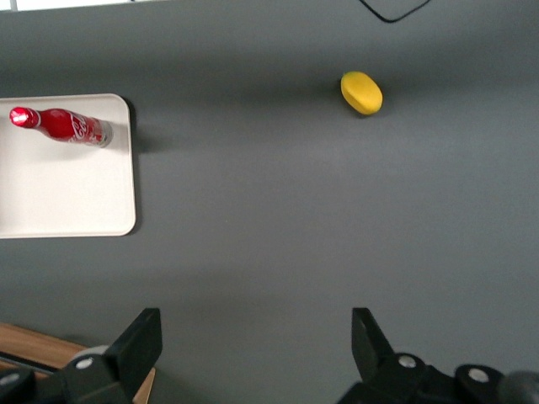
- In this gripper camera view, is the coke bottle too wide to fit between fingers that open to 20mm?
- Yes.
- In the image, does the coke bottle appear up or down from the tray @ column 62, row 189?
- Up.
